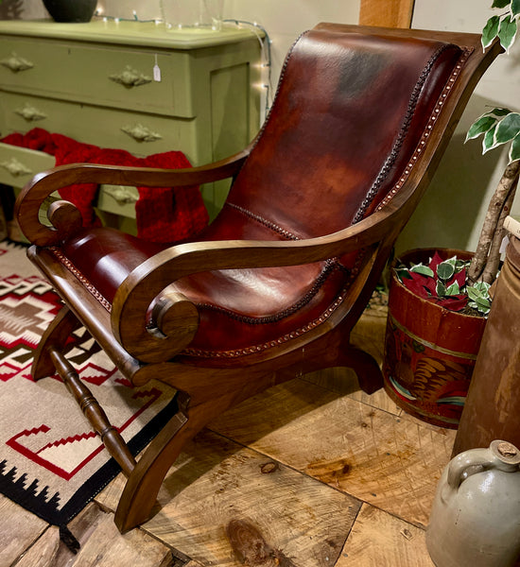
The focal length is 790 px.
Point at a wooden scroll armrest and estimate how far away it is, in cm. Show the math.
Location: (213, 258)
Opposite edges: (113, 320), (403, 207)
Size in pixels = √((403 − 113)² + (320 − 207)²) = 311 px
Physical size ≈ 50.3 cm
Depth = focal length × physical size ÷ size in pixels = 790 × 50.3 ÷ 311 = 127.8 cm
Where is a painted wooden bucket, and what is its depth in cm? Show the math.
Location: (428, 351)
Opposite edges: (421, 249), (436, 424)
Size in pixels = √((436 − 421)² + (424 − 249)²) = 176 px
Physical size ≈ 35.5 cm
Depth = focal length × physical size ÷ size in pixels = 790 × 35.5 ÷ 176 = 159.3 cm
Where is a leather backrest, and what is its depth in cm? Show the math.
Location: (341, 128)
Opposite edges: (264, 216), (419, 39)
Size in pixels = √((419 − 264)² + (216 − 39)²) = 235 px
Physical size ≈ 46.9 cm
Depth = focal length × physical size ÷ size in pixels = 790 × 46.9 ÷ 235 = 157.7 cm
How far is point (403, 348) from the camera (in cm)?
163.5
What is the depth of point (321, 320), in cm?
153.0
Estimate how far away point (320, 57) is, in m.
1.621
